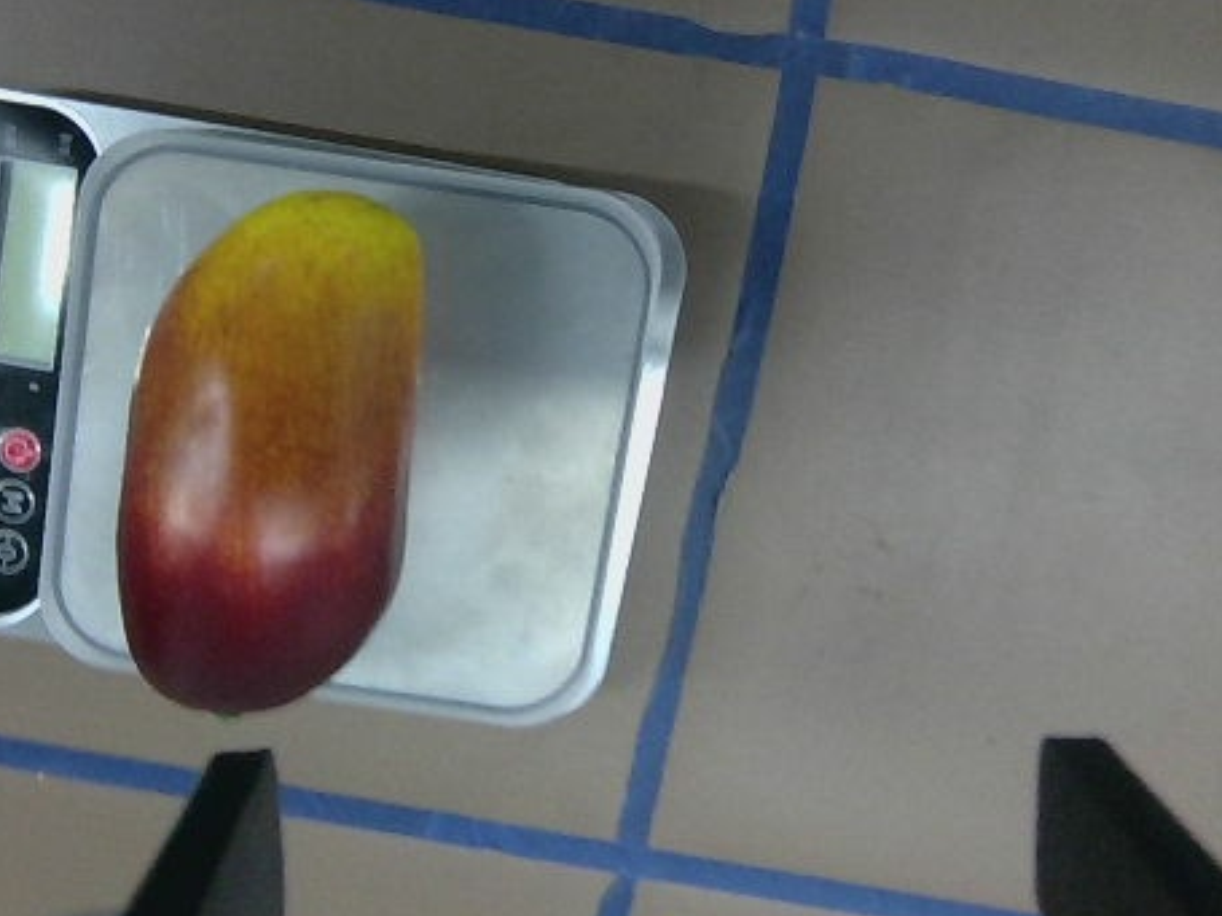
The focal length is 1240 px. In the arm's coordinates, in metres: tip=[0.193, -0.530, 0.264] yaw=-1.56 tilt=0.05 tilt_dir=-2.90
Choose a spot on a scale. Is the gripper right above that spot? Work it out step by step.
Scale: pixel (541, 484)
Going straight down, the gripper lands at: (589, 427)
Offset right in the picture ≈ -0.014 m
Offset up in the picture ≈ -0.016 m
Picture right, in the arm's axes = (cos(yaw), sin(yaw)) = (cos(-1.56), sin(-1.56)) = (0.011, -1.000)
Picture up, in the arm's axes = (-sin(yaw), cos(yaw)) = (1.000, 0.011)
Move = offset right * picture right + offset up * picture up = -0.014 * (0.011, -1.000) + (-0.016) * (1.000, 0.011) = (-0.016, 0.014) m
Goal = tip + move = (0.193, -0.530) + (-0.016, 0.014) = (0.177, -0.516) m
Length of the move = sqrt((-0.016)^2 + 0.014^2) = 0.021 m
Lined up (within 0.02 m)? 0.021 >= 0.02, so no
